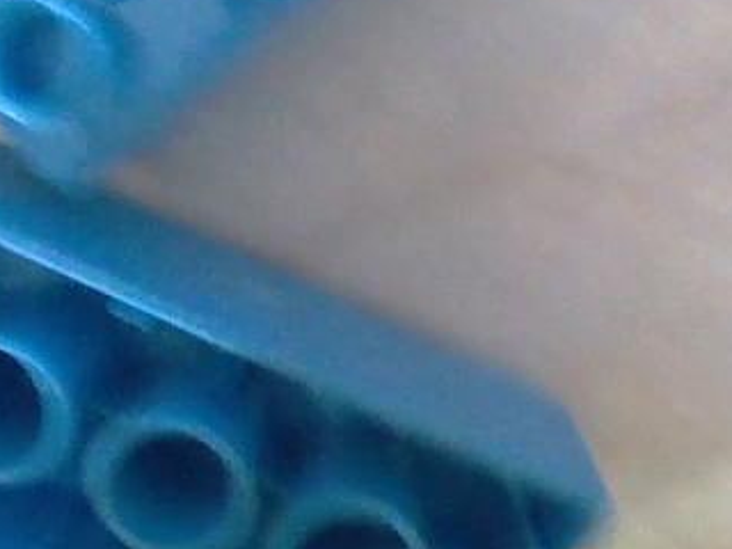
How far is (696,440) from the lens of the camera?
0.093 m

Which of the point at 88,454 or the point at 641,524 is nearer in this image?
the point at 88,454

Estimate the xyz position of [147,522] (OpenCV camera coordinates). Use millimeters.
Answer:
(-19, 21, 75)

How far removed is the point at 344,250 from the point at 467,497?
0.087ft

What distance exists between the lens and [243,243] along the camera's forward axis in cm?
8.9

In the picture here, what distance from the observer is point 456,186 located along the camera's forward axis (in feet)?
0.287

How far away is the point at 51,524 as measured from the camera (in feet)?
0.265

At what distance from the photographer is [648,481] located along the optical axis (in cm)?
9.5

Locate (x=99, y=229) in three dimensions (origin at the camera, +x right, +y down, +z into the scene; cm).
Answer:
(-2.3, -0.4, 7.8)

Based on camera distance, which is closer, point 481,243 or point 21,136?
point 21,136

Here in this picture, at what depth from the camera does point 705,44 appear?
83 millimetres

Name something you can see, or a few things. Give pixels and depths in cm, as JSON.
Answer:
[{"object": "single blue plastic brick", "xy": [184, 456], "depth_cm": 8.2}]

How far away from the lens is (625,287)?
8.9 cm

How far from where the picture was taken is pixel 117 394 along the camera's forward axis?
78mm

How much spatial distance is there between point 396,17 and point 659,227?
32mm

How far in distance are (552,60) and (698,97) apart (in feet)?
0.046
